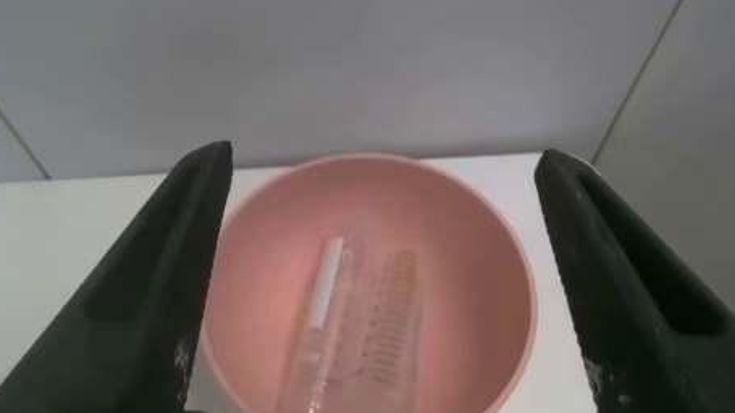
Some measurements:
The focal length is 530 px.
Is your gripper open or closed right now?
It is open.

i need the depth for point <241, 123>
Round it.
33 centimeters.

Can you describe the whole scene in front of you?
Two dark gripper fingers reach in from the left and right, on either side of a pink bowl on a white surface. Inside the bowl are a translucent item with ridges and a thin white strip. Plain light grey panels stand behind and to the sides.

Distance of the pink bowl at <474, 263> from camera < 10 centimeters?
No.

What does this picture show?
It shows a round pink bowl holding a clear, ridged plastic-looking item and a white strip, seen between two dark gripper fingers.

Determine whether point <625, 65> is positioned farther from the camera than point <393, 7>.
Yes.

